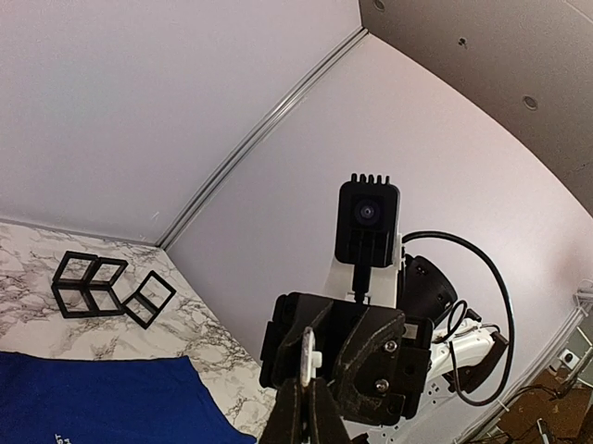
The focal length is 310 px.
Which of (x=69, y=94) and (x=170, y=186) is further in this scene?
(x=170, y=186)

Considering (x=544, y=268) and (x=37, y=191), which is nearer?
(x=37, y=191)

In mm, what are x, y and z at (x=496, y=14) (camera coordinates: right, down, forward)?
(1058, -1168, 1203)

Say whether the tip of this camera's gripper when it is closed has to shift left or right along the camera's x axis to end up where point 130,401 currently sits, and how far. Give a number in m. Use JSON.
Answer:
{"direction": "left", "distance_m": 0.254}

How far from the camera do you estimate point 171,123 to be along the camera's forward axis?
2.108 ft

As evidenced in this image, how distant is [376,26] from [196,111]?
2135 mm

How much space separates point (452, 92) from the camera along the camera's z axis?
2.542 ft

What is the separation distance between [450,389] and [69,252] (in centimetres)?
65.3

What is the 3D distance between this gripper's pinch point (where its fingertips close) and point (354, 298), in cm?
10.4

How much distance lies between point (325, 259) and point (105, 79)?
65.1cm

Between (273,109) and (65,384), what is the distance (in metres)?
0.846

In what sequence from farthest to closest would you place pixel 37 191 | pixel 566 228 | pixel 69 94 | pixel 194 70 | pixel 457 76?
pixel 457 76 → pixel 566 228 → pixel 194 70 → pixel 37 191 → pixel 69 94

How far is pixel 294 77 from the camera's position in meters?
0.849

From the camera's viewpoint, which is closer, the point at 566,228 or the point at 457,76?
the point at 566,228

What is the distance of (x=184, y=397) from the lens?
1.511 feet

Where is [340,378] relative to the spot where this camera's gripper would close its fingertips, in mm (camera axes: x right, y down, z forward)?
(12, 0, 8)

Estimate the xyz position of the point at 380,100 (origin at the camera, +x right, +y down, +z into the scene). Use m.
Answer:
(0.223, -0.366, 0.829)

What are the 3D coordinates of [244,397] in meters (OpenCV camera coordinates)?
(-0.124, 0.360, 0.589)

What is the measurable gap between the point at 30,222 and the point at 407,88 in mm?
1006

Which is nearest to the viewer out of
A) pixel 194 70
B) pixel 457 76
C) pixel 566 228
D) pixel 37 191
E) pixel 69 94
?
pixel 69 94

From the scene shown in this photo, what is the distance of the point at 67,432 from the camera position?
0.791 ft

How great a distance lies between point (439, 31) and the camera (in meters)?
1.655

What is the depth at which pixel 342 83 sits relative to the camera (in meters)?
0.865

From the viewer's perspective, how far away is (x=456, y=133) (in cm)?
76.2

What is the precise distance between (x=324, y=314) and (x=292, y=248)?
26.55 inches

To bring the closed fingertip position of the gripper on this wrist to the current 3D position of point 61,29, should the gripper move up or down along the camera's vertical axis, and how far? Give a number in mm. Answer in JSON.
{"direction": "up", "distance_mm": 356}

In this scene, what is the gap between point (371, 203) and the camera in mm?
178
